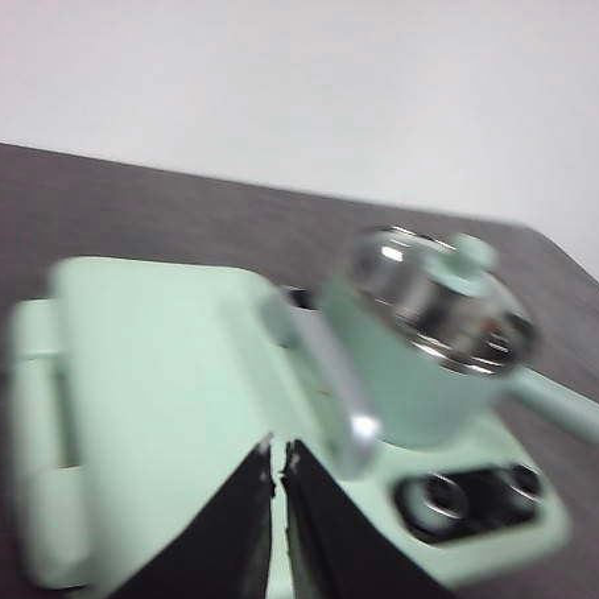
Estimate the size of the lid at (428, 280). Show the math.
Real size ≈ 15.0 cm
Endpoints: (360, 235), (531, 349)
Apparent size = sqrt((531 - 360)^2 + (349 - 235)^2) = 206 px
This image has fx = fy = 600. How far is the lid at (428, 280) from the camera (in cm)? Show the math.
Depth = focal length * real size / apparent size = 600 * 15.0 / 206 = 43.7 cm
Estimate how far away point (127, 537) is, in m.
0.27
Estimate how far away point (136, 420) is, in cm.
32.1
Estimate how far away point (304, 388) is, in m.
0.38
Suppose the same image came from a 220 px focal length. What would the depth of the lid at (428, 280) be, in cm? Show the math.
Depth = focal length * real size / apparent size = 220 * 15.0 / 206 = 16.0 cm
